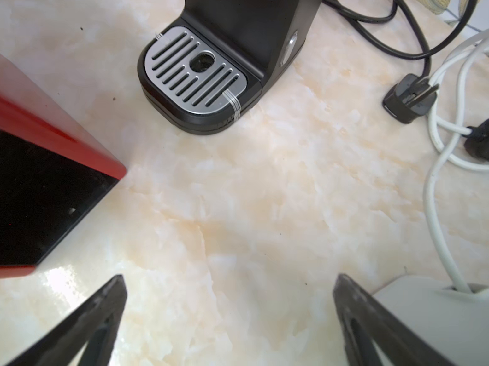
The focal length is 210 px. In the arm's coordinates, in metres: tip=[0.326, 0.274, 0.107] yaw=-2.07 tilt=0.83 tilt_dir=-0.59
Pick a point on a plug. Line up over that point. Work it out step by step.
Plug: pixel (410, 99)
Going straight down, the gripper lands at: (220, 274)
Gap right in the picture ≈ 0.201 m
Gap up in the picture ≈ 0.162 m
Picture right, in the arm's axes = (cos(yaw), sin(yaw)) = (cos(-2.07), sin(-2.07)) = (-0.479, -0.878)
Picture up, in the arm's axes = (-sin(yaw), cos(yaw)) = (0.878, -0.479)
Move = gap right × picture right + gap up × picture up = 0.201 × (-0.479, -0.878) + 0.162 × (0.878, -0.479) = (0.046, -0.254) m
Target = tip + move = (0.326, 0.274) + (0.046, -0.254) = (0.372, 0.020) m
Distance to move = √(0.046² + (-0.254)²) = 0.258 m
Lined up before moving (within 0.02 m)? 0.258 ≥ 0.02, so no
